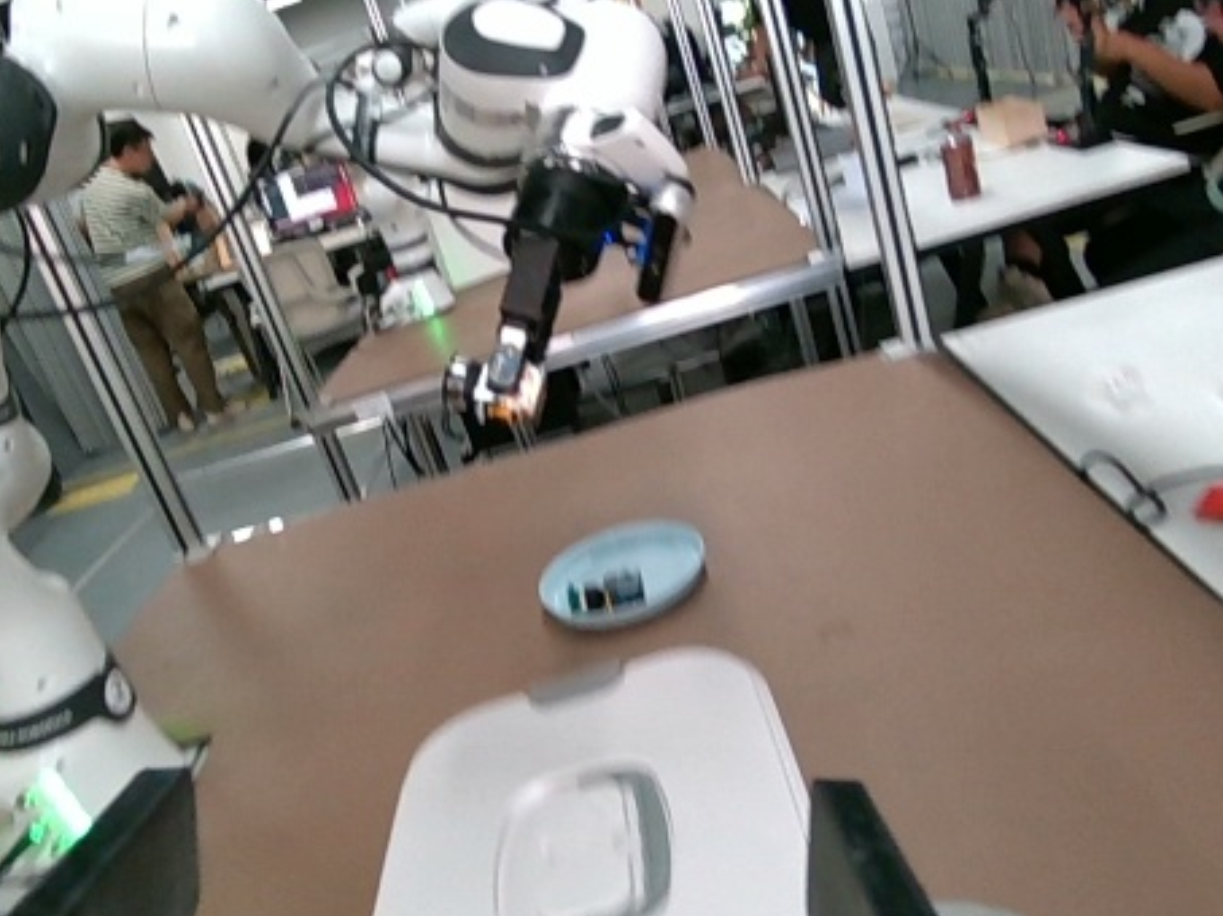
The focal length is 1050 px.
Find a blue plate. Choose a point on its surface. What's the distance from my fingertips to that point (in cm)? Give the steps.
Where the fingertips would meet: at (512, 799), depth ~ 16.4 cm
Blue plate: at (666, 550), depth ~ 113.6 cm
Ahead = object depth - fingertip depth = 113.6 - 16.4 = 97.2 cm
Right of the fingertips ~ 10.4 cm
Down from the fingertips ~ 8.3 cm
Distance = sqrt(ahead**2 + right**2 + down**2) = sqrt(97.2**2 + 10.4**2 + 8.3**2) = 98.1 cm
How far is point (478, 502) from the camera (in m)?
1.478
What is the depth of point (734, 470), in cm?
132.0
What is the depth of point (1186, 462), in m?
1.022
